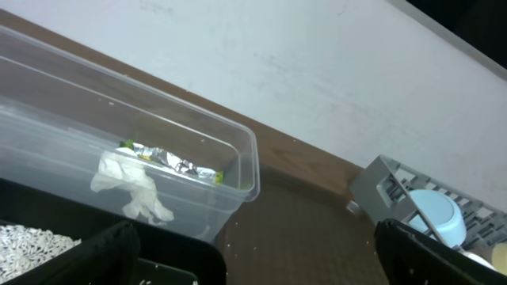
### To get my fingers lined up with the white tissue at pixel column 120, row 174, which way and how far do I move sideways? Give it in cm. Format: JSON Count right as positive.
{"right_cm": -11.3}

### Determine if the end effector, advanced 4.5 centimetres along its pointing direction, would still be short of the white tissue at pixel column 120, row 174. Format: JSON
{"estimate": true}

